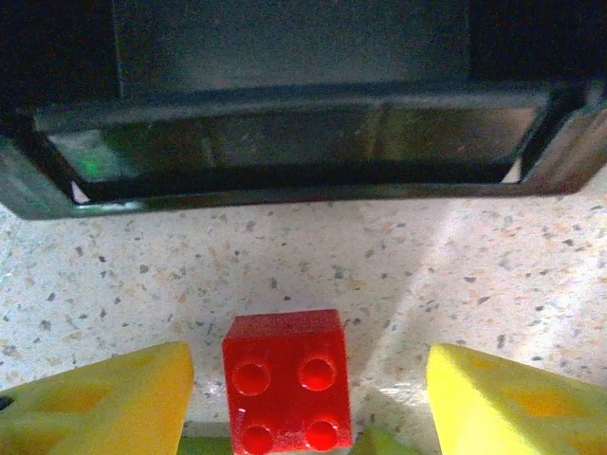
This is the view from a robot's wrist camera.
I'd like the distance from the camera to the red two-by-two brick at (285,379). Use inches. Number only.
3.6
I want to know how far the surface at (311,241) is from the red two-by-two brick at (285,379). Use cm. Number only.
3.9
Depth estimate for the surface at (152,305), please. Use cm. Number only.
11.2
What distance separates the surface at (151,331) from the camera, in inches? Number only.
4.4
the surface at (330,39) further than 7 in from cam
No
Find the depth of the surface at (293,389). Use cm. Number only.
9.0
